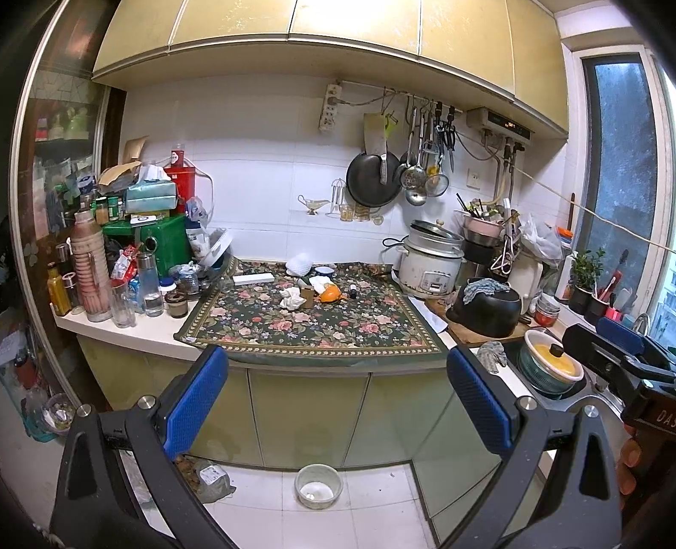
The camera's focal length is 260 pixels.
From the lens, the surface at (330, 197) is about 100.5 centimeters away.
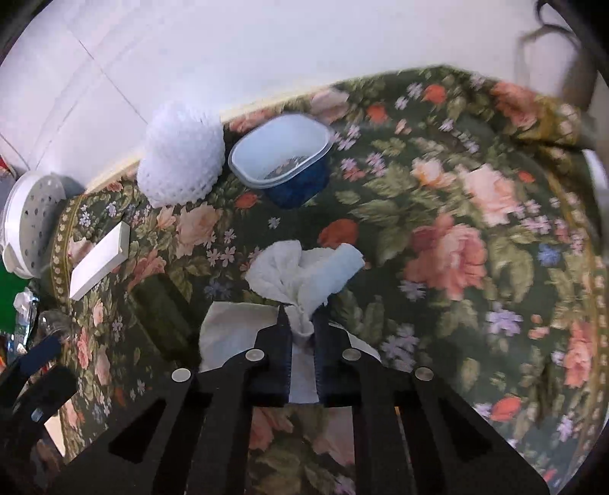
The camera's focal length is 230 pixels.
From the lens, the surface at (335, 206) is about 15.8 centimeters away.
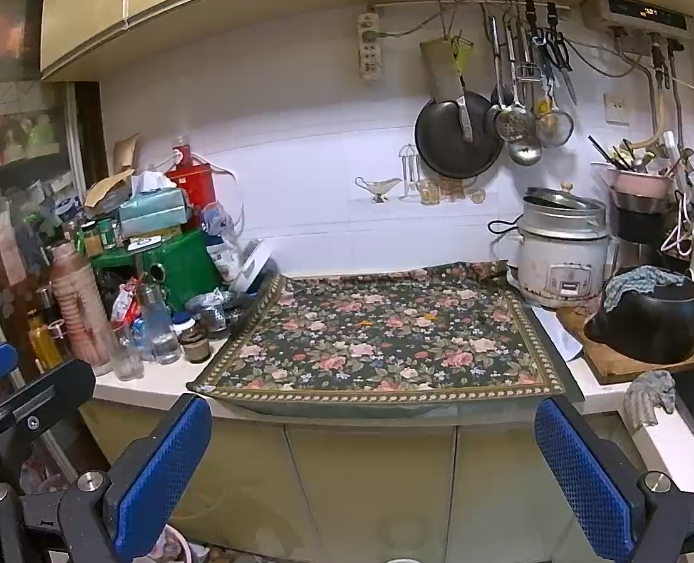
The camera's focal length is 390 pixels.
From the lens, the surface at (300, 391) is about 67.8 centimeters away.
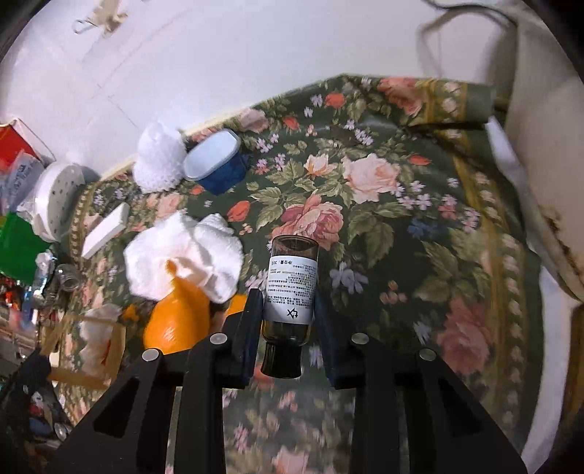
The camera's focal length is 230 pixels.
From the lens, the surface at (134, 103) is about 22.4 centimeters away.
